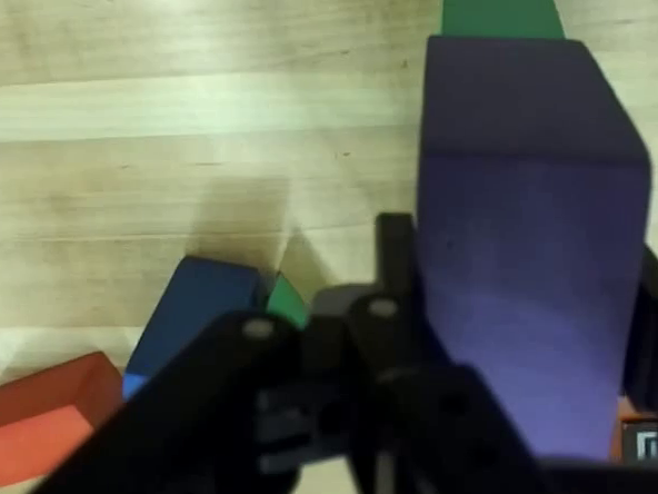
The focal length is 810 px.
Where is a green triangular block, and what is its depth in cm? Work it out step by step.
Location: (498, 6)
Edges: (442, 2), (554, 6)
Size in pixels = sqrt((554 - 442)^2 + (6 - 2)^2) = 112 px
Real size ≈ 3.6 cm
Depth = focal length * real size / size in pixels = 810 * 3.6 / 112 = 26.0 cm
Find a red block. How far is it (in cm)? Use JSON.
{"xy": [43, 412], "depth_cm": 38.7}
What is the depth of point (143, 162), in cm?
35.1
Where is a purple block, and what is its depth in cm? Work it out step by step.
Location: (532, 170)
Edges: (418, 240), (642, 254)
Size in pixels = sqrt((642 - 418)^2 + (254 - 240)^2) = 224 px
Real size ≈ 3.7 cm
Depth = focal length * real size / size in pixels = 810 * 3.7 / 224 = 13.4 cm
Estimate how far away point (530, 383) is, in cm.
14.2
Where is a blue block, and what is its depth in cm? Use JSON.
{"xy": [211, 287], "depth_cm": 35.8}
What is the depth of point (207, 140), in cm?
34.2
